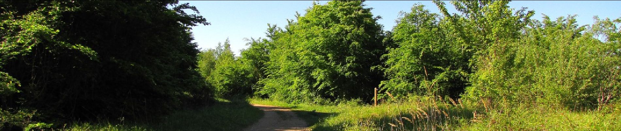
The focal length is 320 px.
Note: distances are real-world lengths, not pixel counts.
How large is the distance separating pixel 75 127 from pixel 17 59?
179 centimetres

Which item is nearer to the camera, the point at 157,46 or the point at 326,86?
the point at 157,46

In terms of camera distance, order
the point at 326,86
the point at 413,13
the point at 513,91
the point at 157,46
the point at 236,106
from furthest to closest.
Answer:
1. the point at 326,86
2. the point at 413,13
3. the point at 236,106
4. the point at 157,46
5. the point at 513,91

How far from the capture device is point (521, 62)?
866 centimetres

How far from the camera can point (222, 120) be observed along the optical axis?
41.2 feet

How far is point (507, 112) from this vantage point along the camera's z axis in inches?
260

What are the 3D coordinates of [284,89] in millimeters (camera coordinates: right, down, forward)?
(-2682, 2416, 33031)

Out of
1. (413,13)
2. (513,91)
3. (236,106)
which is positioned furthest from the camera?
(413,13)

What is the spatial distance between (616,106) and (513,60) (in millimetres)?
4295

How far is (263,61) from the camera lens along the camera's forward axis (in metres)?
44.3

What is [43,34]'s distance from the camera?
658 cm

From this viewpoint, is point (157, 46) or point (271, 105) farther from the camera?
point (271, 105)

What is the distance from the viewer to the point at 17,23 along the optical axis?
661cm

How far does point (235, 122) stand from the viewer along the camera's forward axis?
12367 mm

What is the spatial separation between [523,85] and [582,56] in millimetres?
5567

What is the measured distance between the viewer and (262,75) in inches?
1767

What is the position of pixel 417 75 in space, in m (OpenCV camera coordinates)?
(7.25, 0.70, 21.94)

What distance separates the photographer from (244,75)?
46.6m

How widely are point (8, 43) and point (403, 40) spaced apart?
840 inches

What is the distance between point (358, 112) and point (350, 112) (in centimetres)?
69

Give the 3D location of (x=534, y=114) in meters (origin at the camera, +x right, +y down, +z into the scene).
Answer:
(4.96, 1.08, 7.18)

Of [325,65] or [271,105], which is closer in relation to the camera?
[325,65]

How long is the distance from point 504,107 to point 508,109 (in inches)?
5.3
